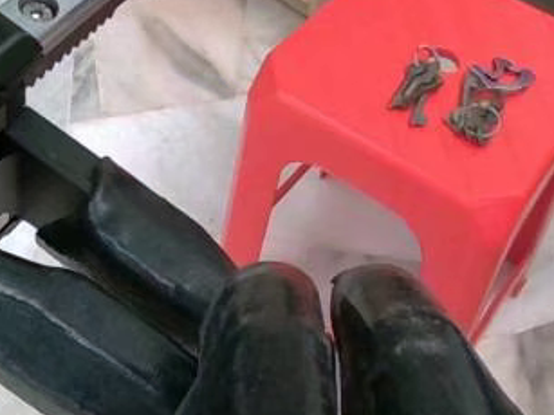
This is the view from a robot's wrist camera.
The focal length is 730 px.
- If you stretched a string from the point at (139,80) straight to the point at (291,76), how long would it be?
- 633 mm.
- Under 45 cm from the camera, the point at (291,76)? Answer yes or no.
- No.
